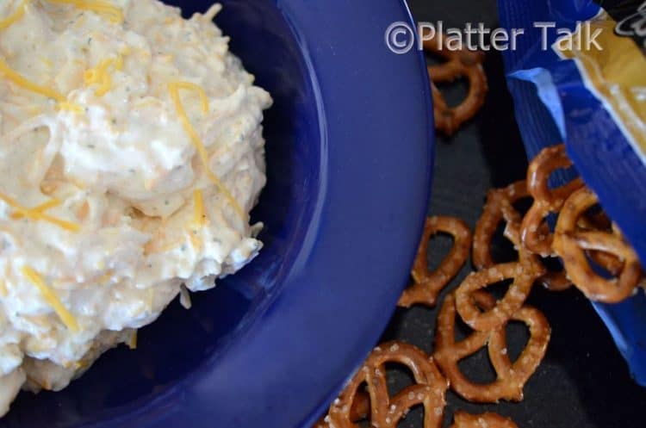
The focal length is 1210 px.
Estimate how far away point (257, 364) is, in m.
0.435
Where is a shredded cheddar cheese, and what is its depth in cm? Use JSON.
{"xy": [197, 139], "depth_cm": 42.5}
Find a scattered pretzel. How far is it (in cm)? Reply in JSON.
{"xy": [495, 350], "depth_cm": 47.8}
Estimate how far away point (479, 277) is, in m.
0.481
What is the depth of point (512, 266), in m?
0.478
